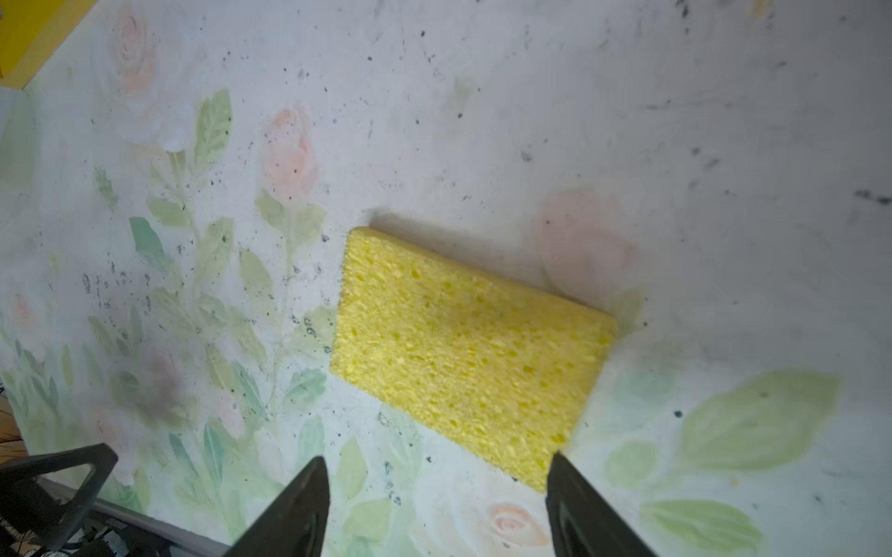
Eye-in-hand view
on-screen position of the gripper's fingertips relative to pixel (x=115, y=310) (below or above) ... below
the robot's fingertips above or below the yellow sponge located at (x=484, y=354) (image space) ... below
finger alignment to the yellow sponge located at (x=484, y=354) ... 21 mm to the right; 7 mm up
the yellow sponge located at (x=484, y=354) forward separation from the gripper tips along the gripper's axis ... 45 mm
